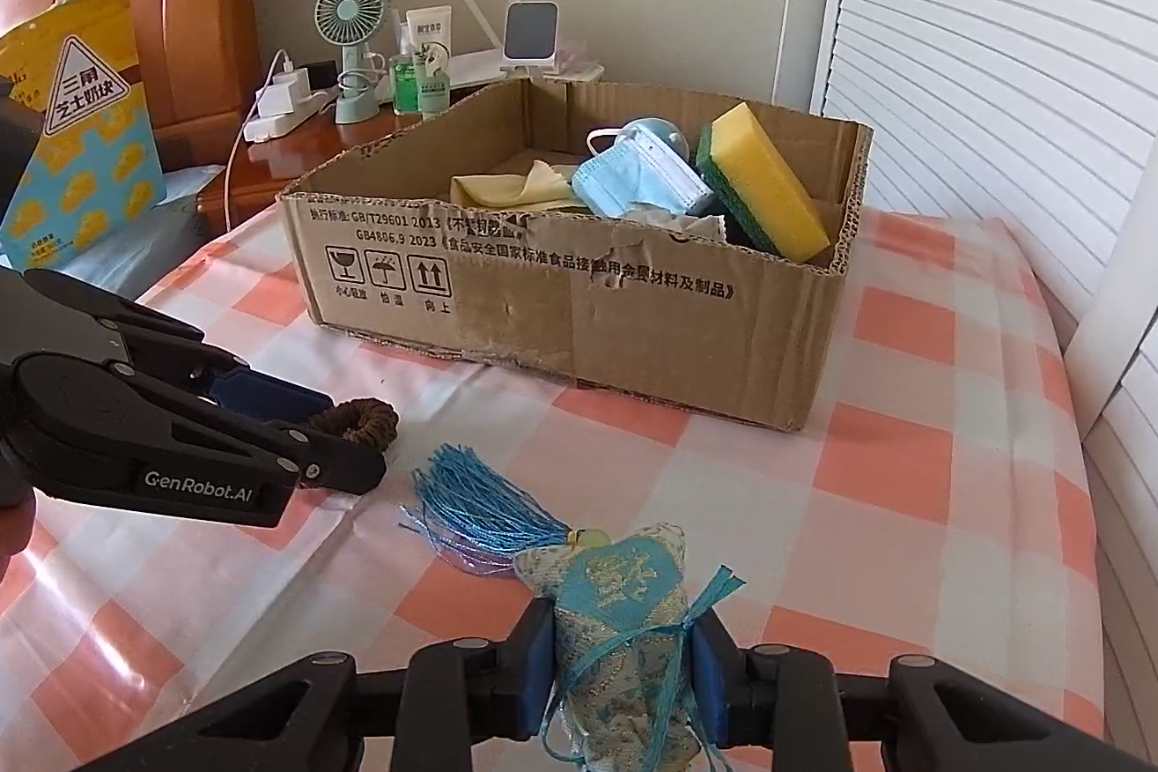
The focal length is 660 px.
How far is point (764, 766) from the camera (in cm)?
16.0
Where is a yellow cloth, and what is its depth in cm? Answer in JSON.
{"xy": [545, 189], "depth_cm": 34.6}
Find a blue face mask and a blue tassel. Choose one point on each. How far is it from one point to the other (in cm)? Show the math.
Blue face mask: pixel (638, 174), depth ≈ 32.6 cm
Blue tassel: pixel (471, 512), depth ≈ 22.7 cm
Difference in the image plane ≈ 18.3 cm
Depth difference = 32.6 - 22.7 = 9.9 cm
Straight-line distance = sqrt(difference in the image plane^2 + depth difference^2) = sqrt(18.3^2 + 9.9^2) = 20.8 cm
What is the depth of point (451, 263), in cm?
25.6
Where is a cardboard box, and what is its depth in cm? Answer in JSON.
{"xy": [652, 313], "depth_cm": 24.1}
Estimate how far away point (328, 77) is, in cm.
78.0
